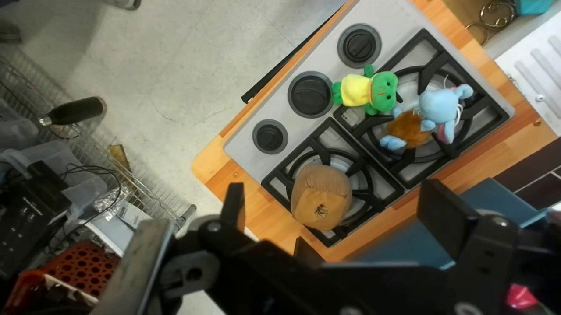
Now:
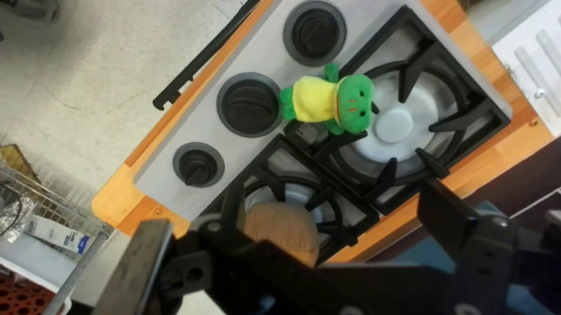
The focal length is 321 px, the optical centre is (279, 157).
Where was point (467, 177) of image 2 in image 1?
[481, 168]
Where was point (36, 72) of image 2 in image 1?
[147, 89]
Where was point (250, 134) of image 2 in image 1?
[309, 115]
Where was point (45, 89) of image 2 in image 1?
[151, 103]
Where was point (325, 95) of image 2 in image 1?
[363, 86]
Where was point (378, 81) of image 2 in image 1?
[404, 80]
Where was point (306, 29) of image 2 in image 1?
[353, 42]
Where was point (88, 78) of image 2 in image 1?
[184, 96]
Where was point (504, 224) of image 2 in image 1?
on the gripper
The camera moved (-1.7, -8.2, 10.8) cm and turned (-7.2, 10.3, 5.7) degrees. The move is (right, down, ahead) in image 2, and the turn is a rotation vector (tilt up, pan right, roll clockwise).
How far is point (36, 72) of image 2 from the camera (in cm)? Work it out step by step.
Same point in image 1: (147, 89)
Lens distortion: small
With the camera's turn undone = (147, 89) rotated by (7.2, -10.3, -5.7) degrees = (57, 55)
Disparity in x = 57 - 36 = 21 px
Pixels from centre = 57 - 279 = -222 px
Depth = (focal length × move right - pixels from centre × move ahead) / disparity = (321 × (-1.7) - (-222) × 10.8) / 21 = (-545.7 - (-2397.6)) / 21 = 1851.9 / 21 = 88.2 cm
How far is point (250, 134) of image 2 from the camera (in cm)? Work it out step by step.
Same point in image 1: (309, 115)
Lens distortion: small
With the camera's turn undone = (309, 115) rotated by (7.2, -10.3, -5.7) degrees = (245, 73)
Disparity in y = 73 - 134 = -61 px
Pixels from centre = 73 - 157 = -84 px
Depth = (focal length × move down - pixels from centre × move ahead) / disparity = (321 × (-8.2) - (-84) × 10.8) / (-61) = (-2632.2 - (-907.2)) / (-61) = -1725 / (-61) = 28.3 cm
